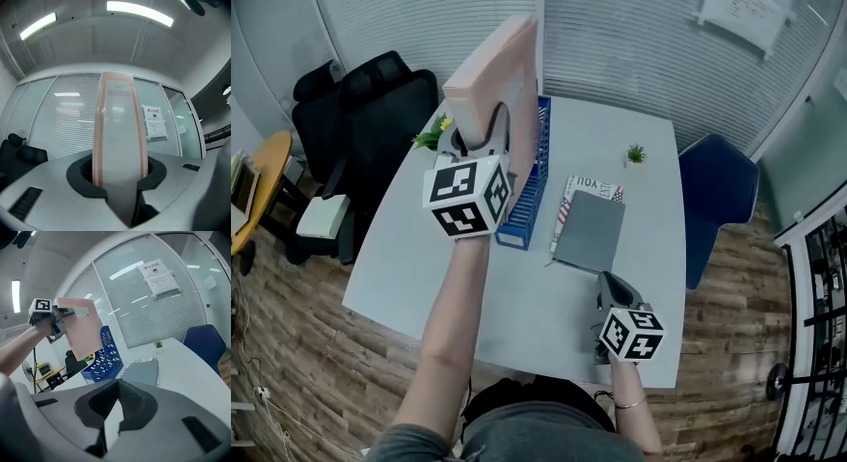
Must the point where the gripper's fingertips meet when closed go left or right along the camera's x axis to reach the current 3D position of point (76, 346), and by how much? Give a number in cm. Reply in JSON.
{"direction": "left", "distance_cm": 15.8}

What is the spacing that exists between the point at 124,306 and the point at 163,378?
822 millimetres

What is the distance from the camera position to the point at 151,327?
2.300 ft

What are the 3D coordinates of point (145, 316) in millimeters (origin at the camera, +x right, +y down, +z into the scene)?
(333, -345, 695)

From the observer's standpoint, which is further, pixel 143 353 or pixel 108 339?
pixel 143 353

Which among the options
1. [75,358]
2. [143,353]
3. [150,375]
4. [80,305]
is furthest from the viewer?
[75,358]

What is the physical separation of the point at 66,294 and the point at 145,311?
1.782 metres

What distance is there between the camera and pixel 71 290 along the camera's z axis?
3.527 feet

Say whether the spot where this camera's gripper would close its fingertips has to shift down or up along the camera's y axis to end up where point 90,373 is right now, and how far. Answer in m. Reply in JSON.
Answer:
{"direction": "down", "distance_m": 0.057}

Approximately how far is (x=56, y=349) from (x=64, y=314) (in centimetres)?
284.2

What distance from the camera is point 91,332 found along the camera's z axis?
1.093 feet

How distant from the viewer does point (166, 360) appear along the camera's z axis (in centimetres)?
32.6

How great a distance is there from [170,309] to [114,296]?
0.689 m

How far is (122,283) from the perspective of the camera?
67.4cm

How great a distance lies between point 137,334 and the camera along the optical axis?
794 mm

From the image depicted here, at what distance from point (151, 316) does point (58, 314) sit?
800mm

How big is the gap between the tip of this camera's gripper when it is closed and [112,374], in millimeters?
280

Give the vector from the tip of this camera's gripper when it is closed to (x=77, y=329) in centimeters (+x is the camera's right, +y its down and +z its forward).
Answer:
(-16.4, -12.8, 17.3)

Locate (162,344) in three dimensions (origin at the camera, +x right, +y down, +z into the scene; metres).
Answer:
(0.435, -0.019, 0.561)

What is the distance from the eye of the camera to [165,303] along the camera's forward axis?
556 millimetres

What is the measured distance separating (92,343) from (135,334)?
2.010 feet

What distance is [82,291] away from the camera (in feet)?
3.129

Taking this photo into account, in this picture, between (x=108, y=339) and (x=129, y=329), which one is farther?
(x=129, y=329)

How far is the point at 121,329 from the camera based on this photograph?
0.867m

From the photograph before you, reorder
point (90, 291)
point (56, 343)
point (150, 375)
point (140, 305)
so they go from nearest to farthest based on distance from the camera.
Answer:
point (150, 375) → point (140, 305) → point (90, 291) → point (56, 343)

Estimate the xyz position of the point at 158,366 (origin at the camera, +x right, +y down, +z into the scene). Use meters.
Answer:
(0.181, 0.084, 0.256)
